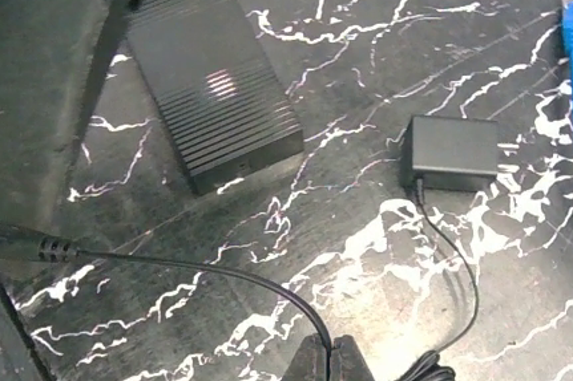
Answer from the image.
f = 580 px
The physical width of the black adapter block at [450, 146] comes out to 5 centimetres.
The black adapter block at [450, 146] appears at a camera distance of 31 centimetres.
